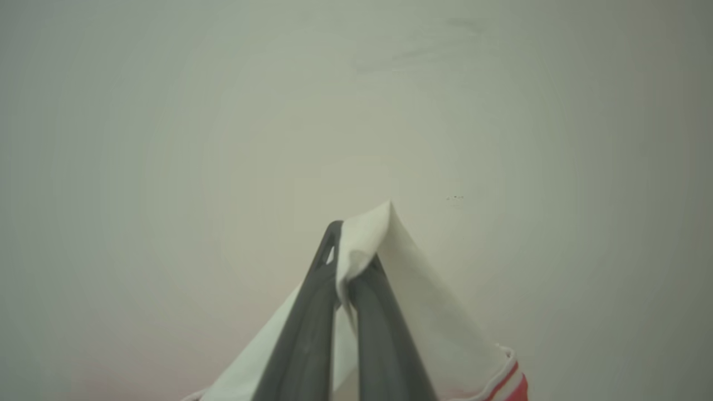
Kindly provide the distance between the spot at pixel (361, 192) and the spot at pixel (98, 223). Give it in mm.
Around 340 millimeters, point to point.
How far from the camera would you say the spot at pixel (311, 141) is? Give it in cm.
Roughly 28.3 centimeters.
